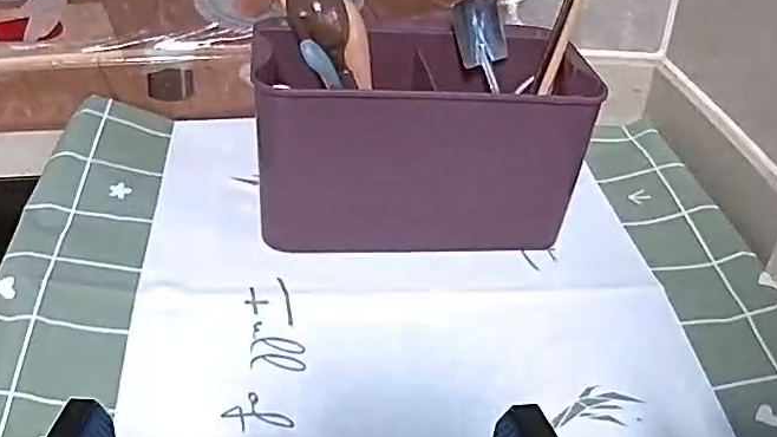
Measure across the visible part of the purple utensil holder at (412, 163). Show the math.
Actual span ≈ 13.5 cm
Opposite edges: (428, 20), (429, 249)
Span in pixels = √((429 - 428)² + (249 - 20)²) = 229 px
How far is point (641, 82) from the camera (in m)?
0.537
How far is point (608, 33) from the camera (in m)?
0.526
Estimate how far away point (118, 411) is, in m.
0.315
